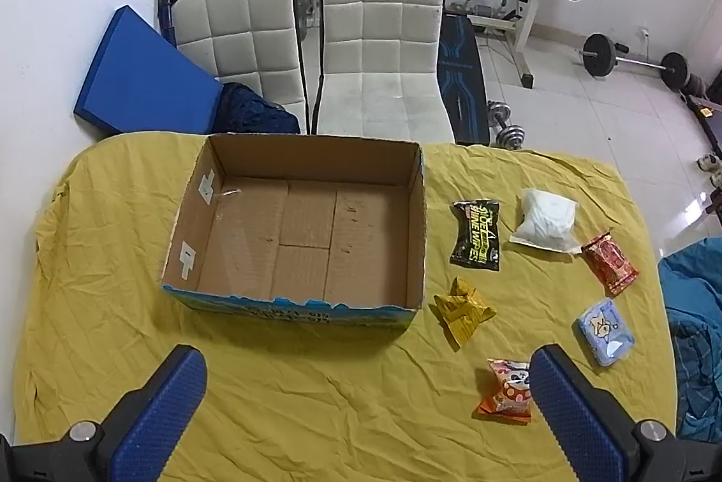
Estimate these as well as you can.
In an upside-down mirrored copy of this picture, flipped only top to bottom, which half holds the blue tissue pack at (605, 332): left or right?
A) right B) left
A) right

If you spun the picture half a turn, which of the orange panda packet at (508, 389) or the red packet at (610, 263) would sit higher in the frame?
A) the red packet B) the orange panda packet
B) the orange panda packet

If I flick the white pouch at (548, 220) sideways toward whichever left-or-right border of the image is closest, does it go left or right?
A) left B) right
B) right

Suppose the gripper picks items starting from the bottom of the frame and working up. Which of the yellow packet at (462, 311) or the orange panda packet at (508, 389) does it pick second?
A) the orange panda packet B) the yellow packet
B) the yellow packet

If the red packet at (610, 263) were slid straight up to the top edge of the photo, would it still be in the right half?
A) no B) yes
B) yes

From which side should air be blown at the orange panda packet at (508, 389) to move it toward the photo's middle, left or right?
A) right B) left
A) right

